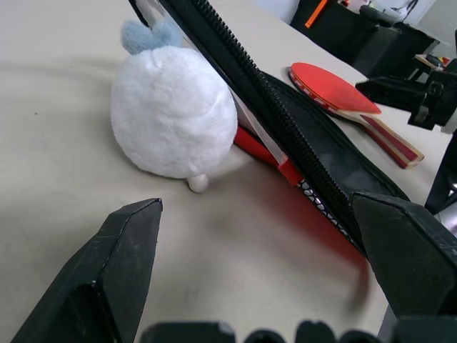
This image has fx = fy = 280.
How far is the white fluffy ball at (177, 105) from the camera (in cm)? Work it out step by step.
True size ~ 6.2 cm
Endpoints: (111, 94), (236, 115)
Size in the image = sqrt((236 - 111)**2 + (115 - 94)**2) = 127 px
Distance from the camera = focal length * true size / size in the image = 280 * 6.2 / 127 = 13.7 cm
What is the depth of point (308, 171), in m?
0.111
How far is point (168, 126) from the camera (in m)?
0.129
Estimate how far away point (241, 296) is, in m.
0.125
